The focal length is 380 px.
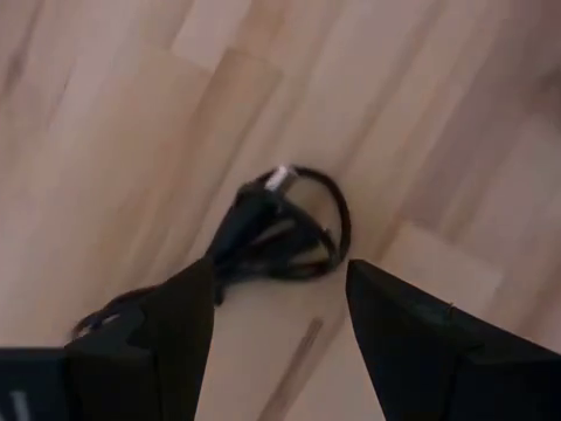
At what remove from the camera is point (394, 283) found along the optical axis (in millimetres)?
89

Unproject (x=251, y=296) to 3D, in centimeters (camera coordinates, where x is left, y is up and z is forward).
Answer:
(1.2, -3.6, 15.7)

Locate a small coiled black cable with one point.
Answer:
(279, 225)

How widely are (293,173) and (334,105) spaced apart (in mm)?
31

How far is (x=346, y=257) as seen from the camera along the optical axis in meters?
0.153

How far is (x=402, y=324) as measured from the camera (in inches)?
3.06

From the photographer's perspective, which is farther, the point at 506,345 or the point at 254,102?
the point at 254,102

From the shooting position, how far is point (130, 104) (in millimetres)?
160

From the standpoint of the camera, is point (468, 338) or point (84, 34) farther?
point (84, 34)

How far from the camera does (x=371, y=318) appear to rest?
0.091 m

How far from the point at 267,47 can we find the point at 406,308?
11.9cm

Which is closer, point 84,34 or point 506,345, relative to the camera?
point 506,345

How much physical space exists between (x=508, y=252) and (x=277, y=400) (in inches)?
4.28

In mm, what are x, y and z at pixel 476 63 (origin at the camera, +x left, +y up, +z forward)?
(-73, 55, 147)

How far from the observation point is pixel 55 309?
16.5 centimetres

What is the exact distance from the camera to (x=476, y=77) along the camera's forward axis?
0.483 feet

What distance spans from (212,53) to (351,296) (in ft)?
0.371

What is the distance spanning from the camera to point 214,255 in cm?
15.0
